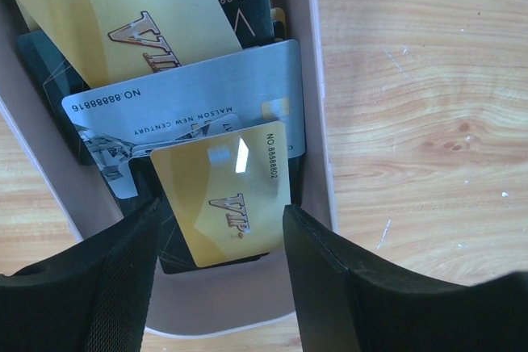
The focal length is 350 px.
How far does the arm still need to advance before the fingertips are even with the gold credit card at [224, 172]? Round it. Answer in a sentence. For the fingertips to be even with the gold credit card at [224, 172], the arm must advance 1 cm.
